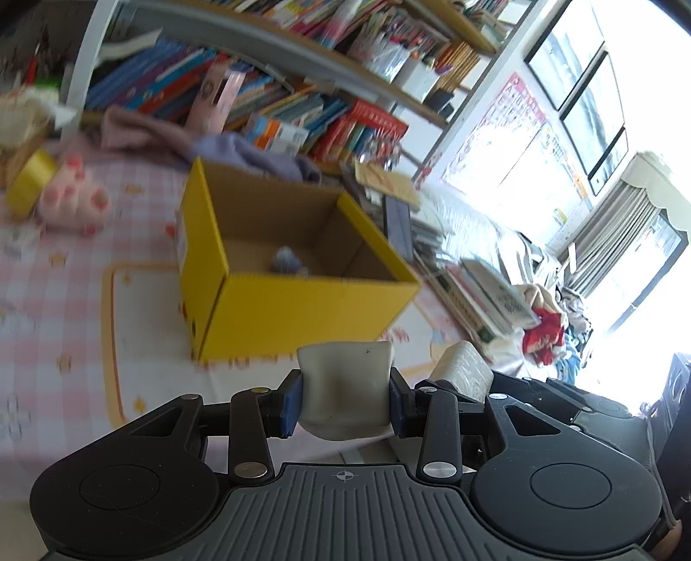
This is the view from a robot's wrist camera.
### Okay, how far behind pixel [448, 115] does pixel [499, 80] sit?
25.4 centimetres

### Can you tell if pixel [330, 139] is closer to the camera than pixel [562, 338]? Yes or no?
yes

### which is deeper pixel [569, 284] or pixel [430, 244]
pixel [569, 284]

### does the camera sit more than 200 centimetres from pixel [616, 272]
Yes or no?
yes

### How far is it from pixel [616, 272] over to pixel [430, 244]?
339.8 centimetres

